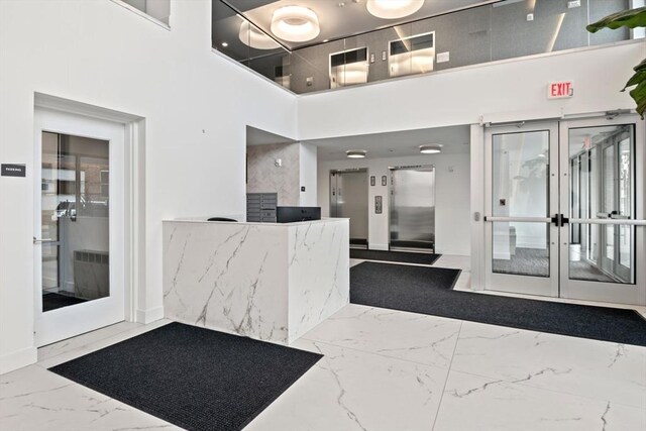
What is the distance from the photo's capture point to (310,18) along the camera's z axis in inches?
232

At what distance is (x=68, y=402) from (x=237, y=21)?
5.27 m

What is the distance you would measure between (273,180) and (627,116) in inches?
214

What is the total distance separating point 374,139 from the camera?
6457 millimetres

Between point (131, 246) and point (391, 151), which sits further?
point (391, 151)

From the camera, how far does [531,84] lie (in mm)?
4719

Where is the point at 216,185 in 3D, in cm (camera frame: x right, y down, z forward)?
(-143, -41, 464)

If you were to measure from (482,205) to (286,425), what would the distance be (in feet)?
13.7

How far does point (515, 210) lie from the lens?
16.1ft

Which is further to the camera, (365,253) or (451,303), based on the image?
(365,253)

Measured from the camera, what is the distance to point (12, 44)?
2.66 metres

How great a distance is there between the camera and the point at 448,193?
8.37 meters

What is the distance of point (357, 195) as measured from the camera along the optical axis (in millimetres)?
9445

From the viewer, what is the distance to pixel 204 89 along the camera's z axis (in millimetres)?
4461

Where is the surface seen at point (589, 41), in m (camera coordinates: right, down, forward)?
(3.50, -2.28, 4.53)

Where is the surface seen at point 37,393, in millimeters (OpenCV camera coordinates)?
(-1913, 1192, 2316)

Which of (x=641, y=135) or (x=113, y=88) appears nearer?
(x=113, y=88)

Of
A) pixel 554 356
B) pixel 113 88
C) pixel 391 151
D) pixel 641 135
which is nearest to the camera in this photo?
pixel 554 356

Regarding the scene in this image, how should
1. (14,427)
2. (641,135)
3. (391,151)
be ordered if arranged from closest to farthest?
(14,427) < (641,135) < (391,151)

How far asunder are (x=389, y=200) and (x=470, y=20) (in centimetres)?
455

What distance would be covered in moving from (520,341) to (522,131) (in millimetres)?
3025

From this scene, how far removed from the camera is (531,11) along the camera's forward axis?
4.89m

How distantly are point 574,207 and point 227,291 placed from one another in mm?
4594
